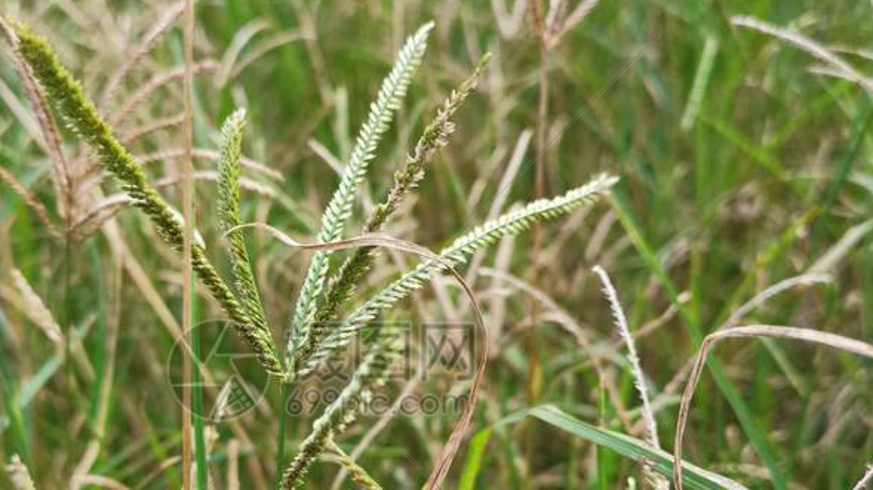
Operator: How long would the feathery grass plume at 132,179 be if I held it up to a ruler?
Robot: around 2.9 inches
